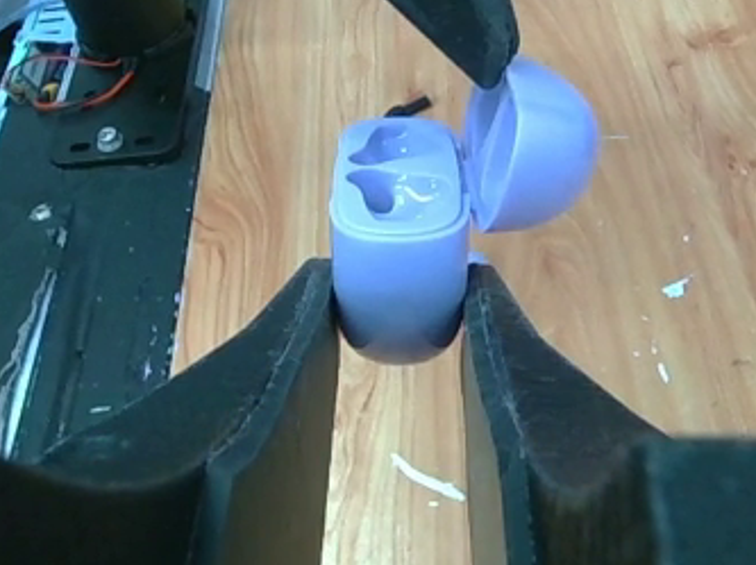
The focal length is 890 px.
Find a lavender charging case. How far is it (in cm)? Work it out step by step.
Pixel: (414, 187)
Opposite edges: (338, 303), (546, 68)
Size in pixels = √((546 - 338)² + (303 - 68)²) = 314 px
Actual size ≈ 4.5 cm
Distance from the camera = focal length × actual size / size in pixels = 890 × 4.5 / 314 = 12.8 cm
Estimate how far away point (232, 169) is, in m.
0.46
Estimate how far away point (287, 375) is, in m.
0.10
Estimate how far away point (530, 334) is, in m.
0.11
